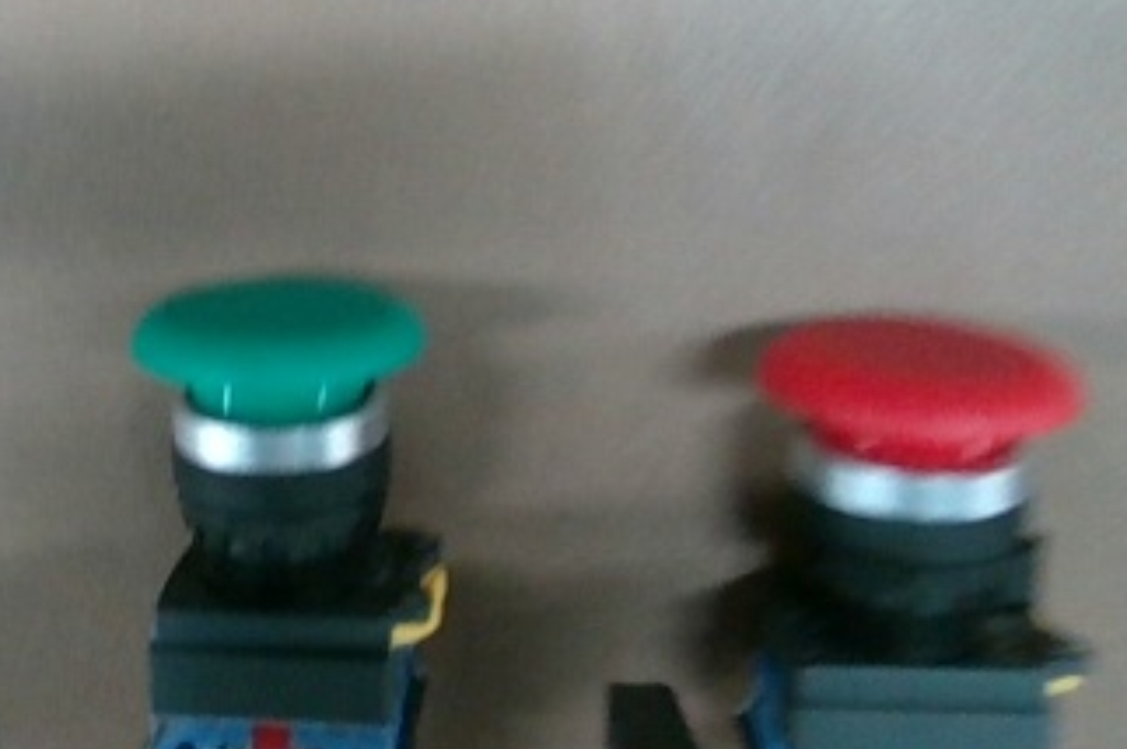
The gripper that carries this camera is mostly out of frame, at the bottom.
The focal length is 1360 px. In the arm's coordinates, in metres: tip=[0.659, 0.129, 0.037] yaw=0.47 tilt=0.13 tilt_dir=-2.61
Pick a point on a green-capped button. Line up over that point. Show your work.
Green-capped button: pixel (274, 575)
Spot straight below the gripper: (315, 689)
Offset right in the image ≈ -0.005 m
Offset up in the image ≈ 0.014 m
Image right, in the arm's axes = (cos(yaw), sin(yaw)) = (cos(0.47), sin(0.47)) = (0.892, 0.453)
Image up, in the arm's axes = (-sin(yaw), cos(yaw)) = (-0.453, 0.892)
Move = offset right × image right + offset up × image up = -0.005 × (0.892, 0.453) + 0.014 × (-0.453, 0.892) = (-0.011, 0.010) m
Goal = tip + move = (0.659, 0.129) + (-0.011, 0.010) = (0.648, 0.139) m
Distance to move = √((-0.011)² + 0.010²) = 0.015 m
Already lined up (within 0.02 m)? 0.015 < 0.02, so yes
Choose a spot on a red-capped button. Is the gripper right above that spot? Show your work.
Red-capped button: pixel (915, 575)
Spot straight below the gripper: (315, 689)
Offset right in the image ≈ 0.076 m
Offset up in the image ≈ 0.017 m
Image right, in the arm's axes = (cos(yaw), sin(yaw)) = (cos(0.47), sin(0.47)) = (0.892, 0.453)
Image up, in the arm's axes = (-sin(yaw), cos(yaw)) = (-0.453, 0.892)
Move = offset right × image right + offset up × image up = 0.076 × (0.892, 0.453) + 0.017 × (-0.453, 0.892) = (0.060, 0.050) m
Goal = tip + move = (0.659, 0.129) + (0.060, 0.050) = (0.719, 0.179) m
Distance to move = √(0.060² + 0.050²) = 0.078 m
Lined up (within 0.02 m)? 0.078 ≥ 0.02, so no
